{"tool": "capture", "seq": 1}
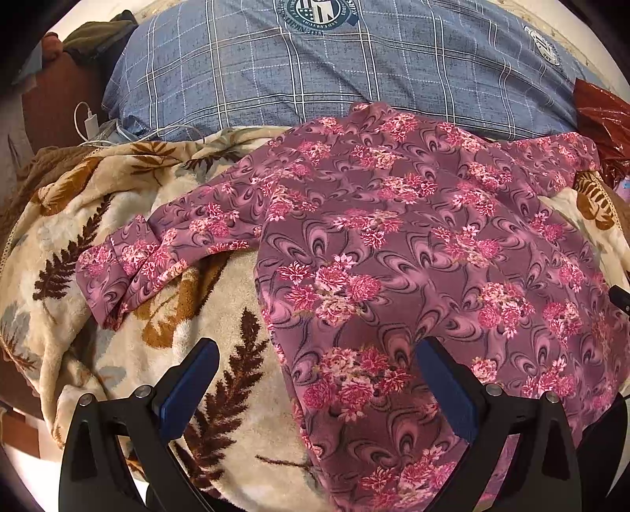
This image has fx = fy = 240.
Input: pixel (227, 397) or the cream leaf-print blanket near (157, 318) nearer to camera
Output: pixel (227, 397)
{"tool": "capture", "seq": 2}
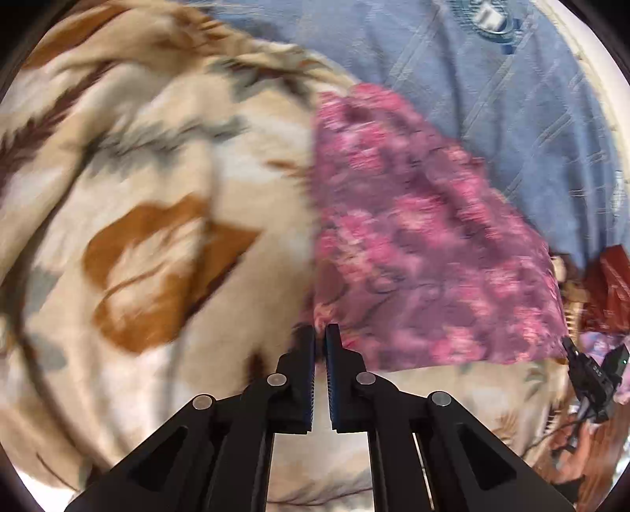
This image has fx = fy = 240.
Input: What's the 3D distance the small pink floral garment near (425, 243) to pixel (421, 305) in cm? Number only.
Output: 4.7
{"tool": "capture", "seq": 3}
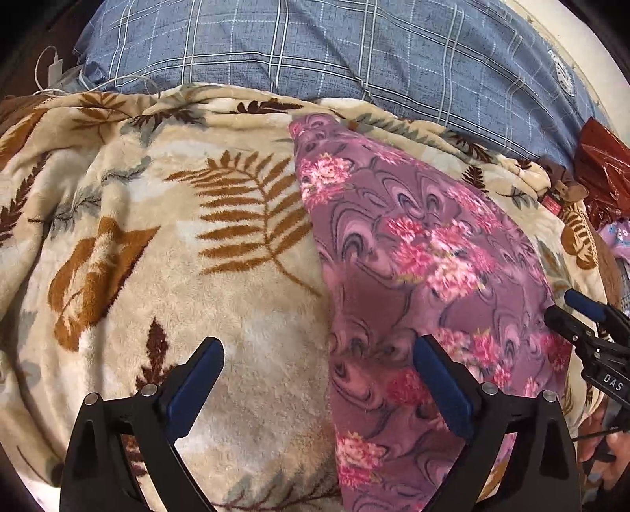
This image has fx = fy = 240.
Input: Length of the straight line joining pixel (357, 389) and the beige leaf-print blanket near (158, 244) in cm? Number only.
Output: 19.9
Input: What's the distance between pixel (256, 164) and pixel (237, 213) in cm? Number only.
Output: 8.1
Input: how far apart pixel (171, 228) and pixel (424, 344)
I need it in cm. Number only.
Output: 22.3
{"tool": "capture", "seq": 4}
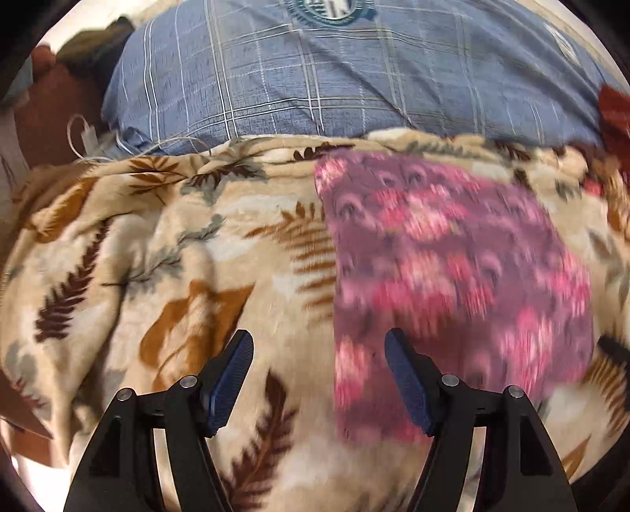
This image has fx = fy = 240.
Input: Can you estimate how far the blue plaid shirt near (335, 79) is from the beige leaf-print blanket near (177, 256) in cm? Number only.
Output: 41.1
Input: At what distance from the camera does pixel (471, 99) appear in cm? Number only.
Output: 33.1
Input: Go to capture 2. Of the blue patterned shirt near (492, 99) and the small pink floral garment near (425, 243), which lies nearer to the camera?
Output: small pink floral garment
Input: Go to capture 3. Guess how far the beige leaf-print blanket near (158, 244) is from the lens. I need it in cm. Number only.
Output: 18.8
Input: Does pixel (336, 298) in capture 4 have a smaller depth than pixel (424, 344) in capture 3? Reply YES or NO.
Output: NO
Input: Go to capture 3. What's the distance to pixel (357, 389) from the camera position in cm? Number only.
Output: 11.8
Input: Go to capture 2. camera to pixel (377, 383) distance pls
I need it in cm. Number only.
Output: 6.7
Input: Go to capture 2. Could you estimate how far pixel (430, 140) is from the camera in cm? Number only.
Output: 19.8
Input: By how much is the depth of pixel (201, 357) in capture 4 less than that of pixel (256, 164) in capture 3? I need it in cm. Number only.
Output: 7.1
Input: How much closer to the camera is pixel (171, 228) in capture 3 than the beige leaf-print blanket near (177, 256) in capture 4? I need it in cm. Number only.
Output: 9.5
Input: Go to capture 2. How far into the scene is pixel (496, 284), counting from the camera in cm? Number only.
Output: 18.0
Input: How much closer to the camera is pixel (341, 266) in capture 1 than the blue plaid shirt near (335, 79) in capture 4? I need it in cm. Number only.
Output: 12.7
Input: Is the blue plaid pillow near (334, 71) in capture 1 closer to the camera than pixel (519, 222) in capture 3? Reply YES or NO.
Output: NO
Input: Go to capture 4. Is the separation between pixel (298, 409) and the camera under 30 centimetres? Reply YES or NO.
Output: YES
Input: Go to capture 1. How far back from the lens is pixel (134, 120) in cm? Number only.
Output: 37.3
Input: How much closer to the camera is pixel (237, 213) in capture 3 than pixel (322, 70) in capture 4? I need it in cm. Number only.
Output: 13.1
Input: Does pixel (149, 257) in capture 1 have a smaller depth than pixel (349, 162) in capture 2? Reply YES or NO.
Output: NO
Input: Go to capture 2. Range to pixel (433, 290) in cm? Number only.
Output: 15.6
